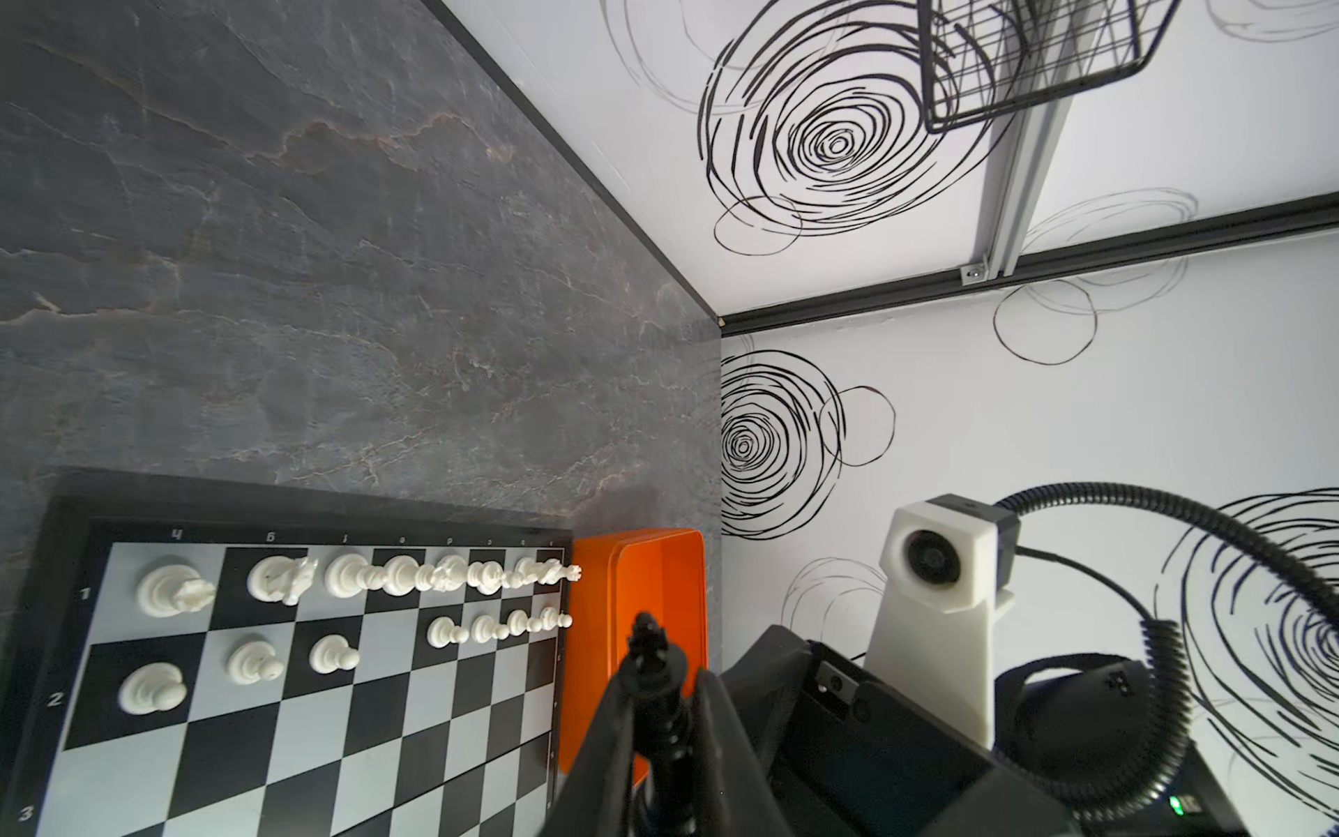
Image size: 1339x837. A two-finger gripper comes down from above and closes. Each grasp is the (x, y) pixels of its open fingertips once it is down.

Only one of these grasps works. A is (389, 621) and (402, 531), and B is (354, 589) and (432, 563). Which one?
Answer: A

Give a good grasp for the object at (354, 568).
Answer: [[393, 617], [407, 535]]

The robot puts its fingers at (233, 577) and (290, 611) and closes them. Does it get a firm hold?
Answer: Yes

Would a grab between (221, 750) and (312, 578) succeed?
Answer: No

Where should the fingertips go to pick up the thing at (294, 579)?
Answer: [[246, 633], [302, 527]]

